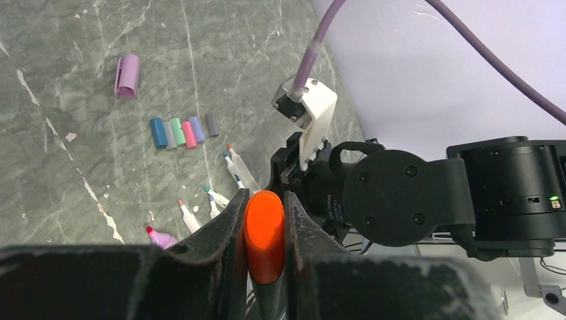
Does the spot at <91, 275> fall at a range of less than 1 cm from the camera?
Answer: no
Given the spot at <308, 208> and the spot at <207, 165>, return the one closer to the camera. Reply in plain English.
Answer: Should be the spot at <308, 208>.
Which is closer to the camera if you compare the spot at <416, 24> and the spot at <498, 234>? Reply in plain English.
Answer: Should be the spot at <498, 234>.
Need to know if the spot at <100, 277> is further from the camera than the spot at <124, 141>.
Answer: no
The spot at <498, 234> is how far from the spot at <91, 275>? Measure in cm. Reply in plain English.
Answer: roughly 24.4 cm
